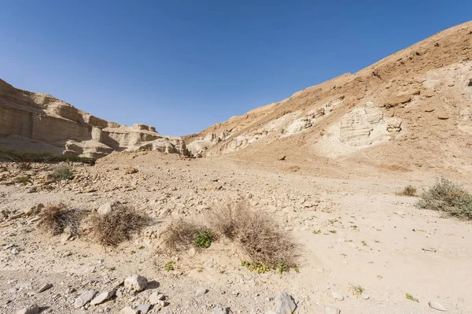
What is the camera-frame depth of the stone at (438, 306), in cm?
264.1
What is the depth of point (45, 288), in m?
2.977
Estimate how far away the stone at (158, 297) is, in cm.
278.2
